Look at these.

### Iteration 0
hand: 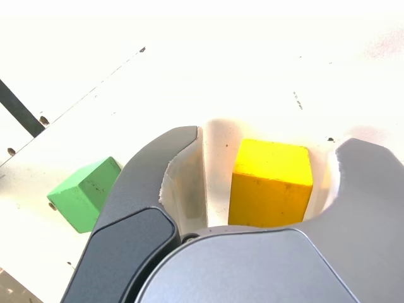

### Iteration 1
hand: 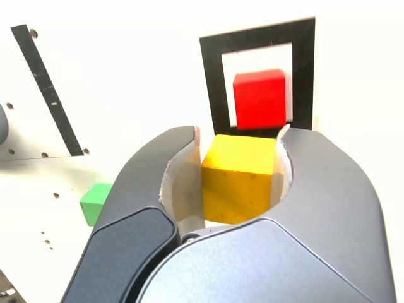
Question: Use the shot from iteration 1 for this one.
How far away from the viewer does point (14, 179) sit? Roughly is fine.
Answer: Close to 35 cm.

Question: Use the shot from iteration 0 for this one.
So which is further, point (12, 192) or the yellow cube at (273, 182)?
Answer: Point (12, 192) is farther.

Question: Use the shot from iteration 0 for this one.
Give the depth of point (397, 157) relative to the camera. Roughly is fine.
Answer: Its depth is about 14 cm.

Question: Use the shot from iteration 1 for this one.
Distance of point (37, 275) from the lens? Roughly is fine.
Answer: It's roughly 47 cm from the lens.

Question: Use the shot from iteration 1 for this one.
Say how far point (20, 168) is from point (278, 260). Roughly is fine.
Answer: About 40 cm, straight-line.

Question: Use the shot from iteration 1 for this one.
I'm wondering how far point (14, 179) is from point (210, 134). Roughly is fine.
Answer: Looks like 30 cm.

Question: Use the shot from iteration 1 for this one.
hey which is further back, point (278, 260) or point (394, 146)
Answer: It's point (394, 146).

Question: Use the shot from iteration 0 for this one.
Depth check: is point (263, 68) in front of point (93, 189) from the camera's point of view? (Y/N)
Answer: Y.

